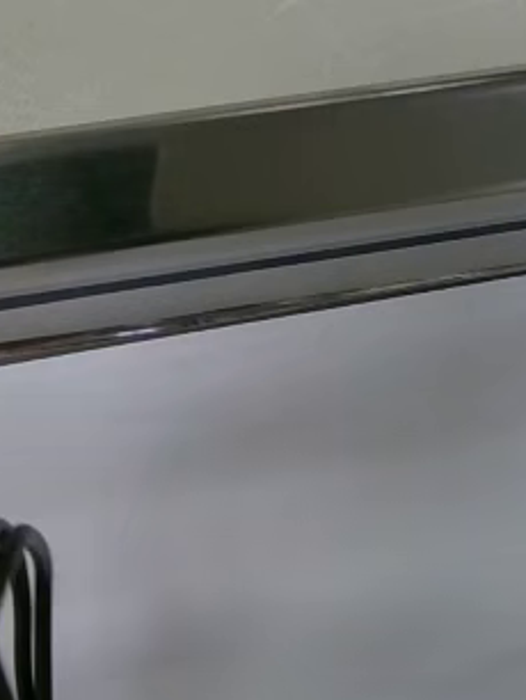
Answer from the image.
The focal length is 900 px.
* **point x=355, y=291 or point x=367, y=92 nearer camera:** point x=367, y=92
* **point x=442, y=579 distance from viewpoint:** 14 cm
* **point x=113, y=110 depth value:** 11 cm
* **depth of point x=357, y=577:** 13 cm
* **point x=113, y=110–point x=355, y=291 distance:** 4 cm
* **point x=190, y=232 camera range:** 9 cm
